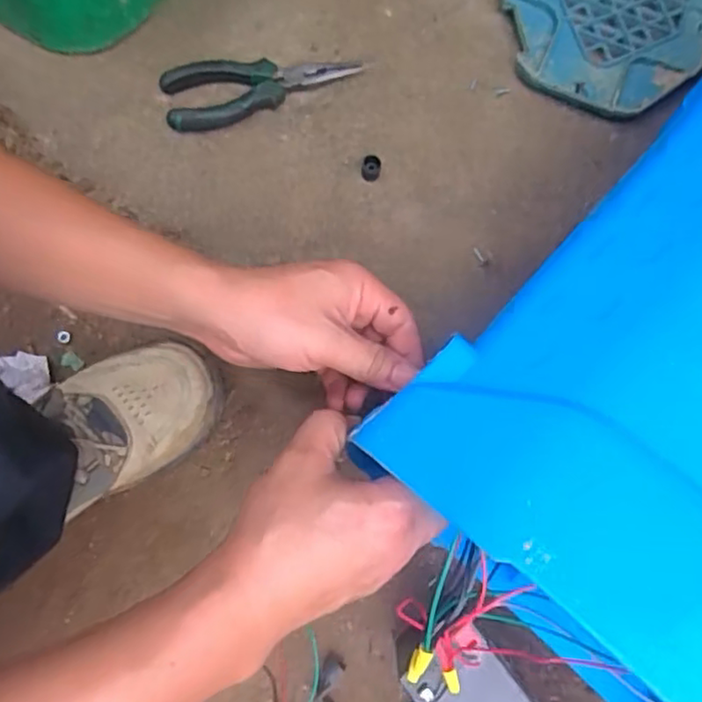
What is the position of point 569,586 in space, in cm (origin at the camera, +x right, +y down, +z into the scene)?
(8.9, 9.6, 26.3)

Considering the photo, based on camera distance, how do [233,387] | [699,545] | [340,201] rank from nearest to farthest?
[699,545], [340,201], [233,387]

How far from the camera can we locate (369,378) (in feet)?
1.185

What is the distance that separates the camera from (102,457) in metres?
0.496

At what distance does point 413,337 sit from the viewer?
384mm

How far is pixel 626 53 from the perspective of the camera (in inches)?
20.64

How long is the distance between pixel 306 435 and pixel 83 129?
1.133 feet

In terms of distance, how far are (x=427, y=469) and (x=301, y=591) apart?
79 mm

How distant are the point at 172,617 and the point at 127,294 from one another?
16.7 cm

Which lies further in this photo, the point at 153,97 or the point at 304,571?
the point at 153,97

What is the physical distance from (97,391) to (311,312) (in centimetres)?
26.3

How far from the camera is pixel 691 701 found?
9.89 inches

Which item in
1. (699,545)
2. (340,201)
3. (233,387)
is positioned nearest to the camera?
(699,545)

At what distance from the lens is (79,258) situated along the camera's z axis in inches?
13.44

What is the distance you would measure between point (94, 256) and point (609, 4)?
1.527ft

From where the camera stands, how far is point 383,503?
0.303 m

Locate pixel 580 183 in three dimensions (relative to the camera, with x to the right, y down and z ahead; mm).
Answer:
(177, -129, 500)

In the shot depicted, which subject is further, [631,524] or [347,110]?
[347,110]

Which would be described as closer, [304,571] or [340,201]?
[304,571]

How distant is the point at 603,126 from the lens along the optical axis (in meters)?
0.514

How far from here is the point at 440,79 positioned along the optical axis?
52.0cm

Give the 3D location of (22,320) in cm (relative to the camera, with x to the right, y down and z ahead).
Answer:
(-30.4, -2.8, 60.1)

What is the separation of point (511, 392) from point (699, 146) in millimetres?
179
